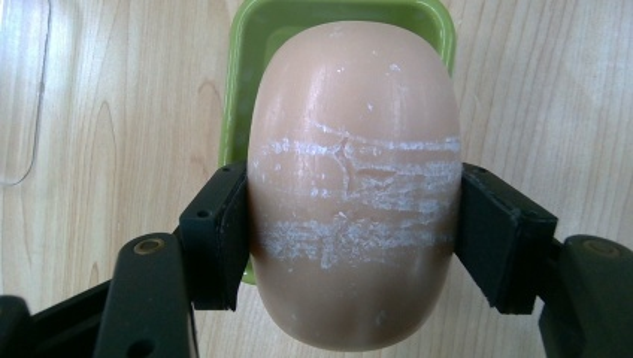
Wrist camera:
| peach-coloured soap bar position in the image | (x=353, y=185) |
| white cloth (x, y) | not in this picture |
